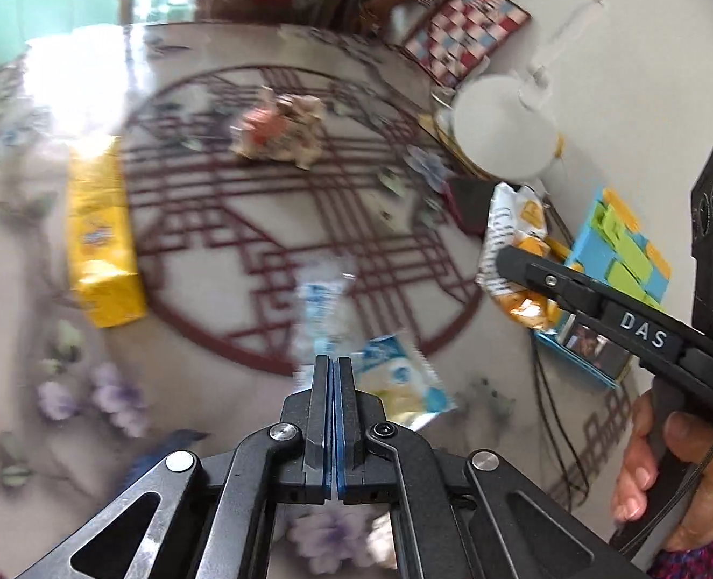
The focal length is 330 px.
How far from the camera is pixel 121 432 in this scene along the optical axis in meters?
0.156

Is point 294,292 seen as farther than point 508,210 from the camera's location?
Yes

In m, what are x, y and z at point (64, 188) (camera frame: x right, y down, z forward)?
(-0.261, -0.089, 0.200)

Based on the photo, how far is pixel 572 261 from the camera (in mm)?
309

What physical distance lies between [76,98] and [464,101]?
0.527m

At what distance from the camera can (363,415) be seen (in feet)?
0.291

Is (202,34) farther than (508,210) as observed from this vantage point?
Yes

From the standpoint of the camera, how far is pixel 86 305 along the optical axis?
0.145m

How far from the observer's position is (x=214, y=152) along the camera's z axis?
0.280 meters

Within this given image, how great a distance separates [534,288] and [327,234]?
18.2 centimetres

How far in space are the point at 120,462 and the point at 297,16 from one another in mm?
1278

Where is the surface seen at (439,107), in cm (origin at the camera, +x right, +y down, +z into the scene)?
(15.4, -31.9, 51.0)

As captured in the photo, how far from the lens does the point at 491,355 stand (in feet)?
0.980

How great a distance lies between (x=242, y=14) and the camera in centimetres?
74.1

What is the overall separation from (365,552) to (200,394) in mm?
162

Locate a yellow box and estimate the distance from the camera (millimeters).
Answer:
(101, 240), 149 millimeters

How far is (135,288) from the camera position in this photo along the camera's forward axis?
0.533ft

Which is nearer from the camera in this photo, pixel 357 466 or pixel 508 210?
pixel 357 466

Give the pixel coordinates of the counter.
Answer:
(206,343)

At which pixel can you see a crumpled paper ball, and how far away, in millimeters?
(282, 129), 267 millimeters
